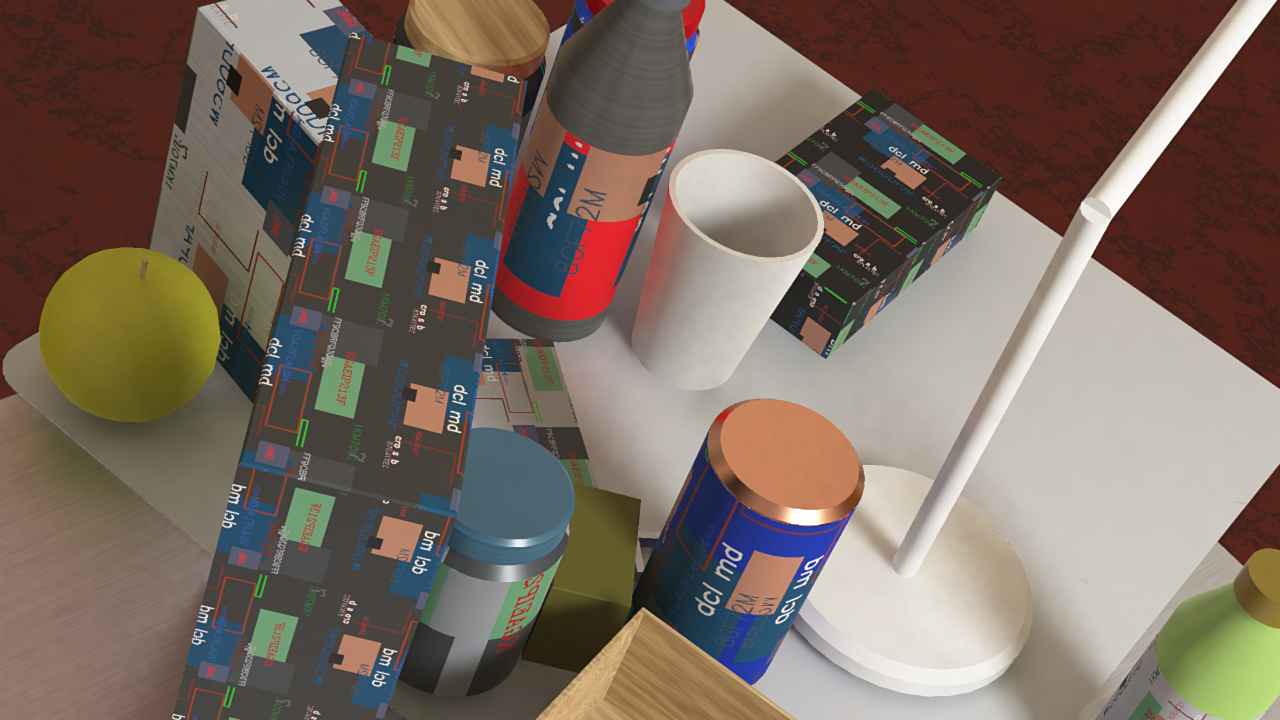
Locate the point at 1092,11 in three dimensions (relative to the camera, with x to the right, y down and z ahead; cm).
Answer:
(58.8, -45.3, 300.9)

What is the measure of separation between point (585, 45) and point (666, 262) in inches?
4.41

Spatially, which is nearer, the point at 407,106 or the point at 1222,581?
the point at 407,106

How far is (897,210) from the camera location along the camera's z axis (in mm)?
1184

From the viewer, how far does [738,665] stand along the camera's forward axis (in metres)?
0.961

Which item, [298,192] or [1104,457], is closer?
[298,192]

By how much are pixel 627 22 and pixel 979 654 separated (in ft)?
1.033

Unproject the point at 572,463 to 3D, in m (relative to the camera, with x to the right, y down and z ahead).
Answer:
(-0.029, 0.045, 1.010)

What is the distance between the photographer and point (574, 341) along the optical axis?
110.4 cm

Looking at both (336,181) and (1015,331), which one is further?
(1015,331)

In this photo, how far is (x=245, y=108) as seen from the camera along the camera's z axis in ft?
3.101

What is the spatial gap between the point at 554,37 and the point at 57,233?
1.060m

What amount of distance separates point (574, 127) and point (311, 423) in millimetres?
409

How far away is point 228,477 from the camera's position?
985 millimetres

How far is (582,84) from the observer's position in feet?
3.293

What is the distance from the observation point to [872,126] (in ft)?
4.028

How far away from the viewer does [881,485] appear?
1071 mm

